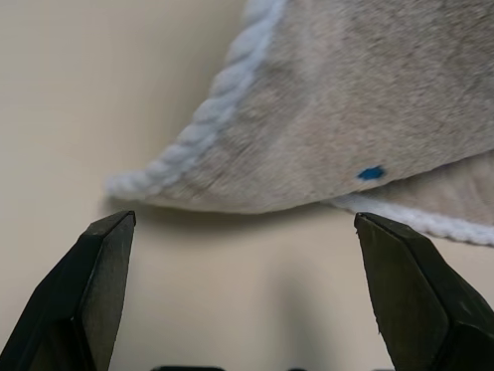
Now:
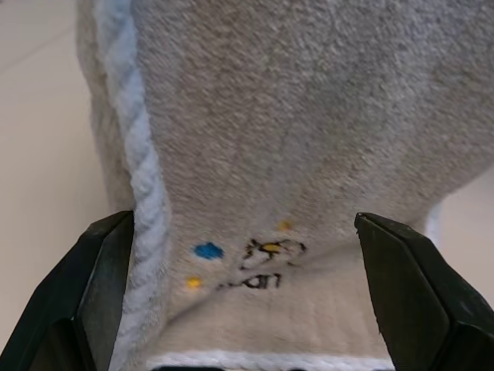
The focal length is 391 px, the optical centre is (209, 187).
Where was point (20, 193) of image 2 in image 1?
[150, 21]
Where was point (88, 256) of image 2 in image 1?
on the gripper
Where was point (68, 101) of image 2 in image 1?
out of view
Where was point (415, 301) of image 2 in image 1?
on the gripper
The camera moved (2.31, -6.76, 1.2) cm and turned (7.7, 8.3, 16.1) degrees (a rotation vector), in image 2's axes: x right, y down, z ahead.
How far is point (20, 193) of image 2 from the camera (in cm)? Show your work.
Same point in image 1: (150, 21)
Lens distortion: small
Corrected for the turn = (150, 21) rotated by (-7.7, -8.3, -16.1) degrees = (58, 104)
Shift in y = 104 - 193 = -89 px
Pixels from centre = 104 - 187 = -83 px
Depth = (focal length × move down - pixels from centre × move ahead) / shift = (391 × (-6.76) - (-83) × 1.2) / (-89) = (-2643.16 - (-99.6)) / (-89) = -2543.56 / (-89) = 28.6 cm
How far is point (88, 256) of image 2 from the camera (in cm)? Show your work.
Same point in image 1: it moves with the camera, so can't triangulate
Depth by eye ≈ 8.9 cm
